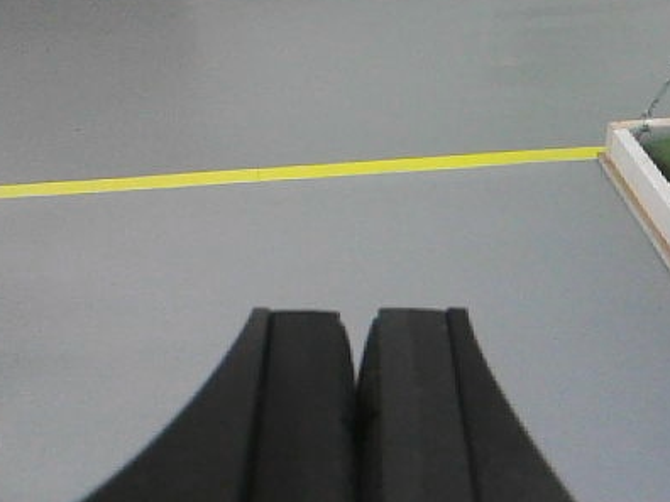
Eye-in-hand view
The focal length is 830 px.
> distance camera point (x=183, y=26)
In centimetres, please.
256.7 cm
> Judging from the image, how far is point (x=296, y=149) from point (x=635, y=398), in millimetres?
952 mm
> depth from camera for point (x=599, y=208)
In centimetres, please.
167.3 cm
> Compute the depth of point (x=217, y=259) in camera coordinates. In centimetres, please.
161.0 cm
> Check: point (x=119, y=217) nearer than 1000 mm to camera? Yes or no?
No
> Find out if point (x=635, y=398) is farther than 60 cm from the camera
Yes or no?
Yes
